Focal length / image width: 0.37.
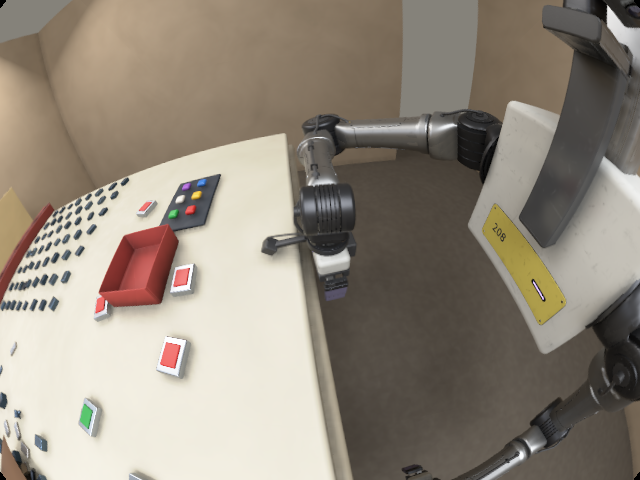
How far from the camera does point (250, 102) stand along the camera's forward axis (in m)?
1.535

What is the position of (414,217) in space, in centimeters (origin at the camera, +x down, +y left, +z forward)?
(-15.3, -64.2, 152.7)

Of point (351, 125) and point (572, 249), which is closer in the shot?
point (572, 249)

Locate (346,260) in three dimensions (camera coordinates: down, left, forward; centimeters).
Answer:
(3.2, -4.1, 37.0)

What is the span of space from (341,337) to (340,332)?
26 mm

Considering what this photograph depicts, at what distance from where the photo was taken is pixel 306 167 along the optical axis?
0.408 metres

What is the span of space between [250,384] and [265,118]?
1824 mm

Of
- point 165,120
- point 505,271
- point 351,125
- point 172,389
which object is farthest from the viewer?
point 165,120

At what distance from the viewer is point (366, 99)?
164.5cm

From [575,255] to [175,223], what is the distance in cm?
72.9

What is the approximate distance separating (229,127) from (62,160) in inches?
66.72

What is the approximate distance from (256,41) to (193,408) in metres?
1.892

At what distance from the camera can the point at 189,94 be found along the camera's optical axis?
1.371m

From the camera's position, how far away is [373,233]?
4.765 feet

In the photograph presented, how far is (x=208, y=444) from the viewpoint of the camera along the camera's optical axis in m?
0.198

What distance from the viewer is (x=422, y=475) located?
31.2 centimetres

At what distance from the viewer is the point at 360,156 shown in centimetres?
202.6

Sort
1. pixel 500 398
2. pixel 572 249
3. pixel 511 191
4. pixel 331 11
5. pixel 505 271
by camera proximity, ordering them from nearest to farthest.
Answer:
pixel 572 249
pixel 511 191
pixel 505 271
pixel 500 398
pixel 331 11

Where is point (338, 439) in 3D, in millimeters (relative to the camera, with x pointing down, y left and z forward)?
(268, -25, 241)

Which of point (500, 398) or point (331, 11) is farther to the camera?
point (331, 11)

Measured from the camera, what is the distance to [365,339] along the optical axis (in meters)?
1.001

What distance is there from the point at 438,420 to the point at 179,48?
8.562ft

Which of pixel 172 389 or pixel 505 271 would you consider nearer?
pixel 172 389
